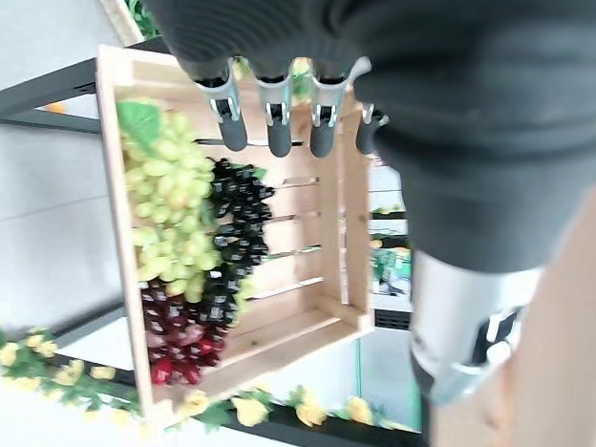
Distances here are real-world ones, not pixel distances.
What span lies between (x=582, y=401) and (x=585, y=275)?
93 millimetres

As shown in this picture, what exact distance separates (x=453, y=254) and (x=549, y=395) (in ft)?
0.792

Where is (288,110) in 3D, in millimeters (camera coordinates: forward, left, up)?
(184, 5, 67)

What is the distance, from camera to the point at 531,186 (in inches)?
1.94

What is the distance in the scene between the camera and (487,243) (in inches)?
2.22

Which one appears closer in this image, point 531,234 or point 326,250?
point 531,234

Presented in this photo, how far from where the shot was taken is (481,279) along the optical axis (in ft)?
0.198

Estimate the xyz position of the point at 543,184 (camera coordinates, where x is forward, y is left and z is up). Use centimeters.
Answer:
(4.9, -4.1, 0.6)

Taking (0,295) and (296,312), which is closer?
(296,312)

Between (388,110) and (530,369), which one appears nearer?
(388,110)

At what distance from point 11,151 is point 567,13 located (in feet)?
3.363

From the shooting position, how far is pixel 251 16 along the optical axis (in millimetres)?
68

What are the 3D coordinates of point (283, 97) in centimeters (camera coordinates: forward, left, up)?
(16.2, 0.8, 6.5)

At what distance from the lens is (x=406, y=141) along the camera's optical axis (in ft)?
0.194

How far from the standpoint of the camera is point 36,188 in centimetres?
78.9

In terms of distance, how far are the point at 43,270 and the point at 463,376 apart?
1000 millimetres

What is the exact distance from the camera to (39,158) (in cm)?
80.2

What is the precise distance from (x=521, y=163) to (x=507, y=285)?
26 millimetres

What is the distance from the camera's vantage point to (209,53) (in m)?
0.083

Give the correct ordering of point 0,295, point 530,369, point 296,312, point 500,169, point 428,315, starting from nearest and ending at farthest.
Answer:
point 500,169 < point 428,315 < point 530,369 < point 296,312 < point 0,295

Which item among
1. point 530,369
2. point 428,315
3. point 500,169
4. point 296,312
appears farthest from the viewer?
point 296,312

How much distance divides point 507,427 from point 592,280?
0.135m

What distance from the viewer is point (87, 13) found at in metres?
0.978
